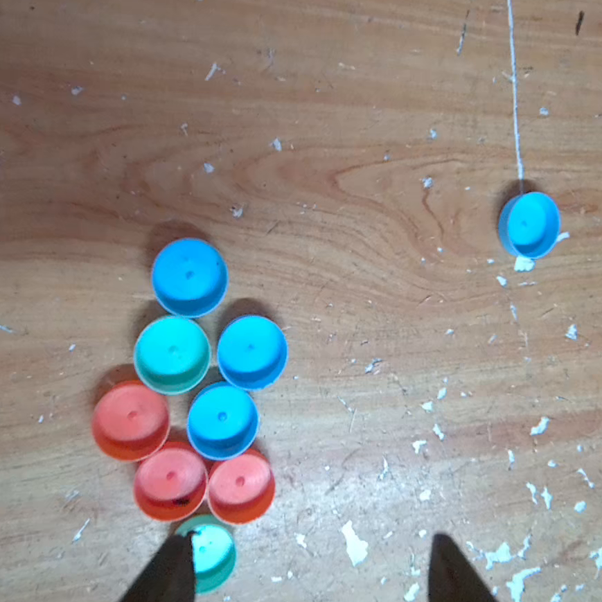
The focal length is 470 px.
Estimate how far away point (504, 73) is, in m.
0.197
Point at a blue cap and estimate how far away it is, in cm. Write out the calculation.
Location: (190, 274)
Opposite edges: (152, 278), (228, 278)
Apparent span = 228 - 152 = 76 px
Physical span ≈ 2.7 cm
Distance from the camera = focal length * physical span / apparent span = 470 * 2.7 / 76 = 16.7 cm
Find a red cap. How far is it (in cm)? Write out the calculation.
Location: (240, 488)
Opposite edges: (209, 504), (273, 475)
Apparent span = sqrt((273 - 209)^2 + (504 - 475)^2) = 70 px
Physical span ≈ 2.7 cm
Distance from the camera = focal length * physical span / apparent span = 470 * 2.7 / 70 = 18.1 cm
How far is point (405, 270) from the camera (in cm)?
19.5
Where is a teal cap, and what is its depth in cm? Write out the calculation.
Location: (208, 534)
Opposite edges: (197, 515), (222, 585)
Apparent span = sqrt((222 - 197)^2 + (585 - 515)^2) = 74 px
Physical span ≈ 2.9 cm
Distance from the camera = focal length * physical span / apparent span = 470 * 2.9 / 74 = 18.4 cm
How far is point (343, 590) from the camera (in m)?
0.204
